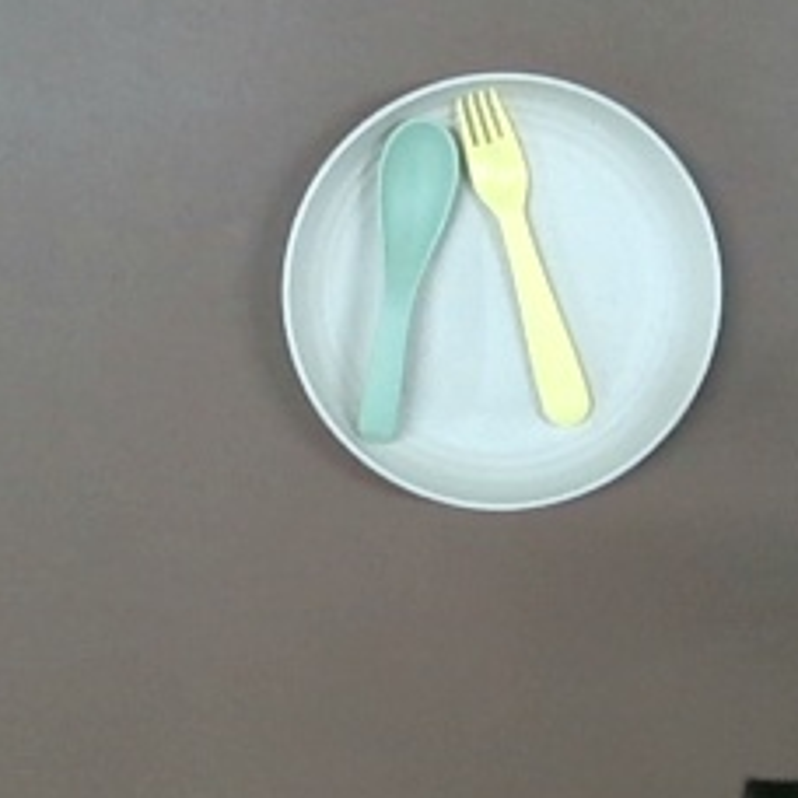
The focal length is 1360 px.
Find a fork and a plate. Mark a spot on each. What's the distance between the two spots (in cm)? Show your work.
Fork: pixel (498, 169), depth ≈ 62.3 cm
Plate: pixel (621, 225), depth ≈ 63.3 cm
Gap in the image plane ≈ 6.3 cm
Depth gap = 63.3 - 62.3 = 1.0 cm
Total distance = sqrt(gap in the image plane^2 + depth gap^2) = sqrt(6.3^2 + 1.0^2) = 6.4 cm
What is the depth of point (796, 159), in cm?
63.5
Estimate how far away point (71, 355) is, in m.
0.638
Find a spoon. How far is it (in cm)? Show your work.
Location: (421, 169)
Opposite edges: (367, 435), (430, 123)
Apparent span = sqrt((430 - 367)^2 + (435 - 123)^2) = 318 px
True span ≈ 14.6 cm
Distance = focal length * true span / apparent span = 1360 * 14.6 / 318 = 62.4 cm
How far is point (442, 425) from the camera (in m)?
0.642
